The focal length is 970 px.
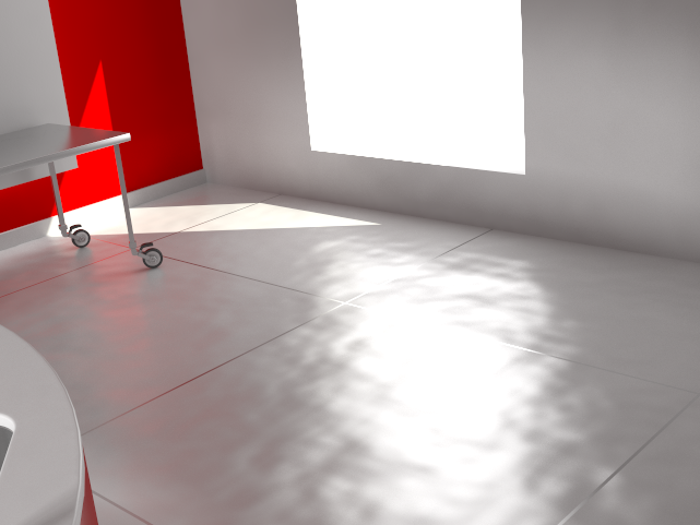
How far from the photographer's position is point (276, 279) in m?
4.42

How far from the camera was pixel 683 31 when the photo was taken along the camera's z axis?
12.9 ft

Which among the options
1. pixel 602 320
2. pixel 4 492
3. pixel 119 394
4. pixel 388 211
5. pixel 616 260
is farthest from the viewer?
pixel 388 211

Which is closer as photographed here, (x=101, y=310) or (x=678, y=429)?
(x=678, y=429)

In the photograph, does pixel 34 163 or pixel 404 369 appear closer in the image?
pixel 404 369

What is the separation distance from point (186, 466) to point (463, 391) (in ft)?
3.13

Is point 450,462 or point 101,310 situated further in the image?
point 101,310

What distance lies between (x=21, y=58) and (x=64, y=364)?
1.89 m

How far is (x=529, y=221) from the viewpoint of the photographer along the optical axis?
4691 mm

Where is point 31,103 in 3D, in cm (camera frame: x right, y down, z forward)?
(-165, -82, 491)

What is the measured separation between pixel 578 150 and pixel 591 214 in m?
0.30

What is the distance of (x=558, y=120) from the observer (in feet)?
14.5

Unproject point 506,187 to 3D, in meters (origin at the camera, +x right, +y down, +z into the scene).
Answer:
(0.75, -0.36, 4.72)

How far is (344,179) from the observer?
5.42 metres

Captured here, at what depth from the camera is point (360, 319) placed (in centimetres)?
391

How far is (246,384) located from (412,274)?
1.18 meters

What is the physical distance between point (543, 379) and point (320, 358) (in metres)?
0.81

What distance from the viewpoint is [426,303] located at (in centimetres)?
401

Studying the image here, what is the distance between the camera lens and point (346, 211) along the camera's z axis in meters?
5.36

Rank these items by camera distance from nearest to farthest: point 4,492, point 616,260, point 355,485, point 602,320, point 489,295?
point 4,492 → point 355,485 → point 602,320 → point 489,295 → point 616,260

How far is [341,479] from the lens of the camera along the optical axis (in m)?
2.81

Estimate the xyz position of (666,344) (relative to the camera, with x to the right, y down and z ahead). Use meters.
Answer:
(1.11, 0.29, 3.48)

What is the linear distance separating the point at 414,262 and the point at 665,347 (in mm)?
1344
